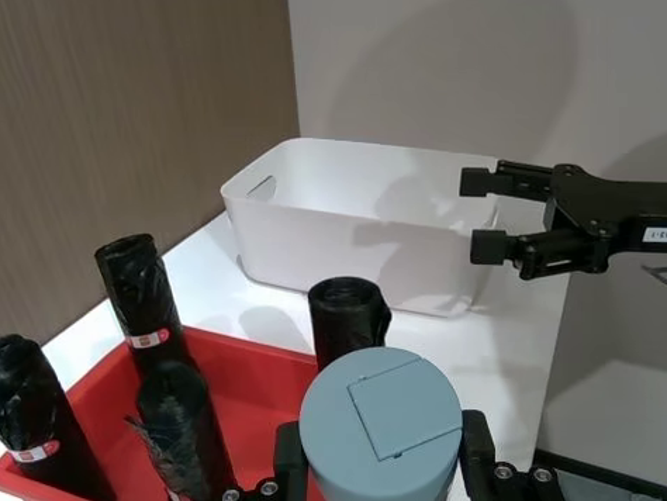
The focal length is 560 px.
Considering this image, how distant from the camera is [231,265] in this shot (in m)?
0.705

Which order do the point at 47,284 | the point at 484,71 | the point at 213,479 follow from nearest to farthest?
the point at 213,479, the point at 47,284, the point at 484,71

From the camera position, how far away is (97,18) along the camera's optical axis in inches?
22.94

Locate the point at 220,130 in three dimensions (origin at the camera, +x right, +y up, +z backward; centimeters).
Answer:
(-16.0, 17.1, -80.0)

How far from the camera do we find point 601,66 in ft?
2.476

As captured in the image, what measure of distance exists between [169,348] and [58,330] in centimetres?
23.0

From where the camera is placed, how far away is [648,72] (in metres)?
0.735

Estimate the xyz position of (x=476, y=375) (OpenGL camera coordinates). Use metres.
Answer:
(0.134, -0.117, -0.513)

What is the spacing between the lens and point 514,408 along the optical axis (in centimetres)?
47.4

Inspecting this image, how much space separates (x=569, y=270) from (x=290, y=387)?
0.844ft

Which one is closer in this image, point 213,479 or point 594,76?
point 213,479

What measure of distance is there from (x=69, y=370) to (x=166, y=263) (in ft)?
0.643

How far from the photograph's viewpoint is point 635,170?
2.630ft

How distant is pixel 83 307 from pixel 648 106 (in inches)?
30.62

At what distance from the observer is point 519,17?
76.5cm

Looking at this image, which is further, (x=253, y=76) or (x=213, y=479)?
(x=253, y=76)

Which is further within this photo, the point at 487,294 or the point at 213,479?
the point at 487,294

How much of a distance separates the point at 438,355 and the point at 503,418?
9.4 cm

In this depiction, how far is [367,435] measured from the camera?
0.168m

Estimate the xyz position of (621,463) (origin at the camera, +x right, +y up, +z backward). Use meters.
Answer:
(0.592, -0.439, -1.099)

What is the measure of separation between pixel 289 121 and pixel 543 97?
0.417 meters

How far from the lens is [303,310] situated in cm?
61.8

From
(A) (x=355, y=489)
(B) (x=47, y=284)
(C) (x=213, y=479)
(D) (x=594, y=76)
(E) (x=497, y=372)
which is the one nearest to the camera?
(A) (x=355, y=489)
